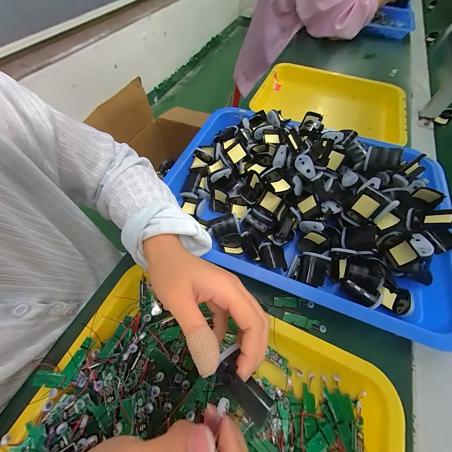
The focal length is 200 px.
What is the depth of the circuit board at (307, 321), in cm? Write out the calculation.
Edge pixels: (283, 315), (326, 330)
Actual size ≈ 5.9 cm
Apparent size = √((326 − 283)² + (330 − 315)²) = 46 px
Depth = focal length × actual size ÷ apparent size = 200 × 5.9 ÷ 46 = 25.7 cm
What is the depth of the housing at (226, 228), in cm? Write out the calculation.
Edge pixels: (209, 229), (238, 220)
Actual size ≈ 4.7 cm
Apparent size = √((238 − 209)² + (229 − 220)²) = 30 px
Depth = focal length × actual size ÷ apparent size = 200 × 4.7 ÷ 30 = 31.3 cm
